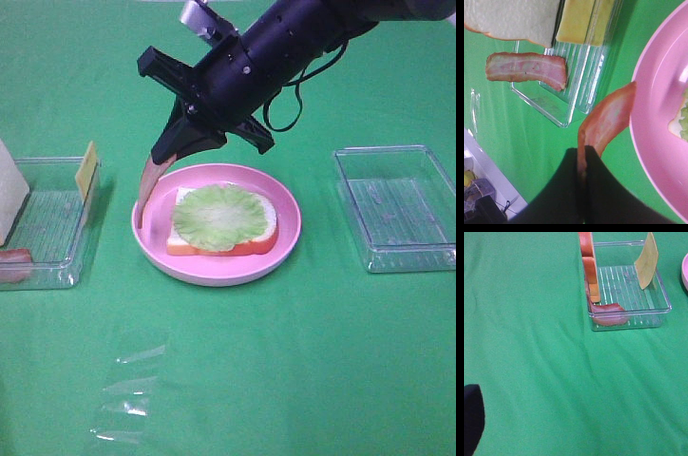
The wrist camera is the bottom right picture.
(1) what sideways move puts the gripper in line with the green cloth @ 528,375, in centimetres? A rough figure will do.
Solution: left: 9 centimeters
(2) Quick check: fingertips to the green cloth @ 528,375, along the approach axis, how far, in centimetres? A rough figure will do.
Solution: 25 centimeters
